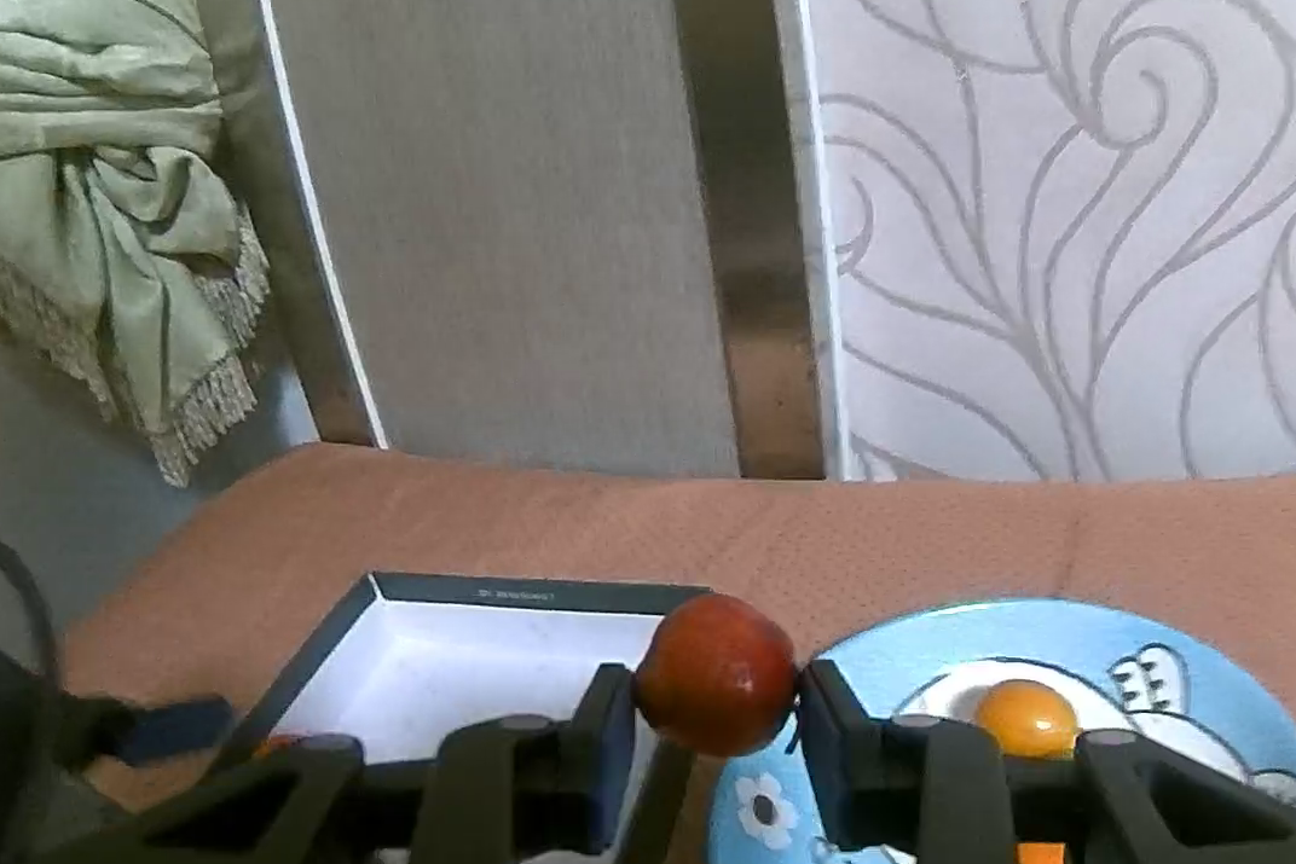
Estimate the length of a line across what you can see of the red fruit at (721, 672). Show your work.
Actual size ≈ 2.3 cm
Opposite edges: (687, 747), (752, 607)
Size in the image = √((752 − 687)² + (747 − 607)²) = 154 px
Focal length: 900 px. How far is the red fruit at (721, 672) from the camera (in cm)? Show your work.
Depth = focal length × actual size / size in the image = 900 × 2.3 / 154 = 13.4 cm
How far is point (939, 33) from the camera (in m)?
0.456
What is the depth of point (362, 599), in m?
0.398
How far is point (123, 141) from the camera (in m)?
0.466
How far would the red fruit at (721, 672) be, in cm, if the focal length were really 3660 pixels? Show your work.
Depth = focal length × actual size / size in the image = 3660 × 2.3 / 154 = 54.7 cm
